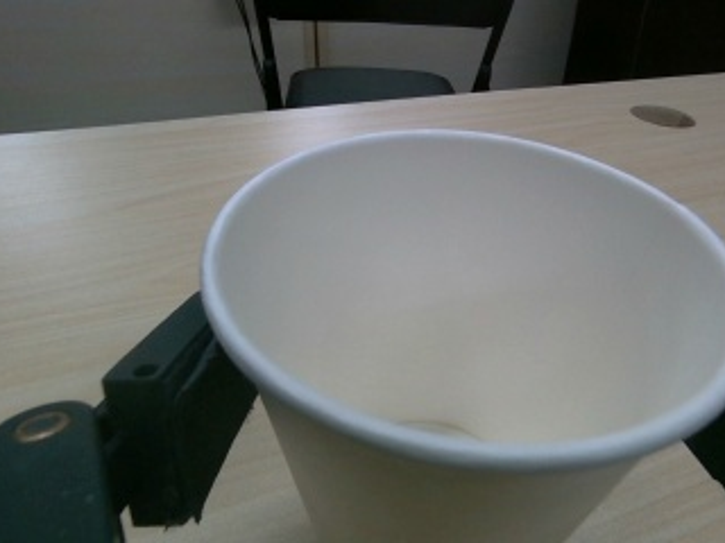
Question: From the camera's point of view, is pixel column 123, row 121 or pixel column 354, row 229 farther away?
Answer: pixel column 123, row 121

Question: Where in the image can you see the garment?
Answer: not in view

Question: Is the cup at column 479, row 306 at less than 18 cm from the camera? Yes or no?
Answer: yes

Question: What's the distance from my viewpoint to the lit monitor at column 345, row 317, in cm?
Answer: can't see any lit monitor

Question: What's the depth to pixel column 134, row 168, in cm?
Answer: 28.5

